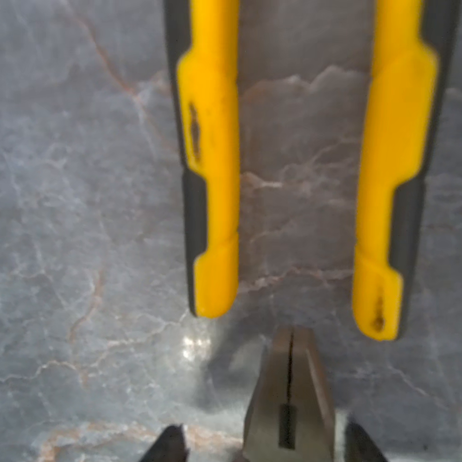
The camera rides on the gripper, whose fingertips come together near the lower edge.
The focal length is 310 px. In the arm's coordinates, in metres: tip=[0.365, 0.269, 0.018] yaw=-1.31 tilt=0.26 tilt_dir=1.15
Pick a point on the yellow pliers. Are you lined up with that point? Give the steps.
Yellow pliers: pixel (414, 22)
Going straight down, the gripper lands at: (262, 446)
Error right in the image ≈ 0.027 m
Error up in the image ≈ 0.097 m
Image right, in the arm's axes = (cos(yaw), sin(yaw)) = (cos(-1.31), sin(-1.31)) = (0.258, -0.966)
Image up, in the arm's axes = (-sin(yaw), cos(yaw)) = (0.966, 0.258)
Move = error right * image right + error up * image up = 0.027 * (0.258, -0.966) + 0.097 * (0.966, 0.258) = (0.101, -0.001) m
Target = tip + move = (0.365, 0.269) + (0.101, -0.001) = (0.466, 0.268) m
Length of the move = sqrt(0.101^2 + (-0.001)^2) = 0.101 m
Lined up (within 0.02 m)? 0.101 >= 0.02, so no
